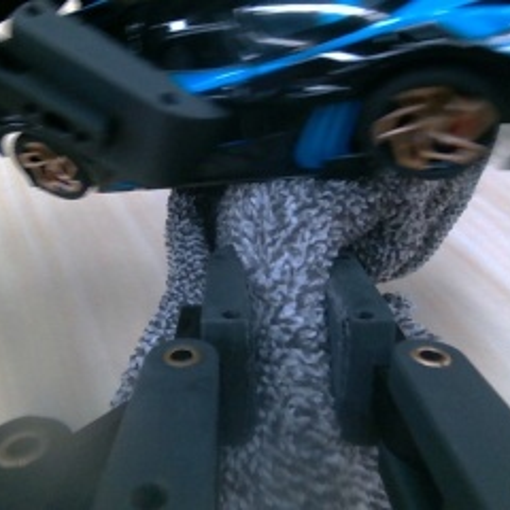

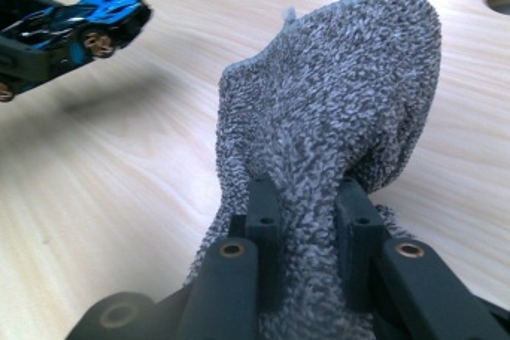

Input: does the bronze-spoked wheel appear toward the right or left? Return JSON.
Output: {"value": "left"}
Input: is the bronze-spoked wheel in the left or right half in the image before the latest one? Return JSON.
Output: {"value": "right"}
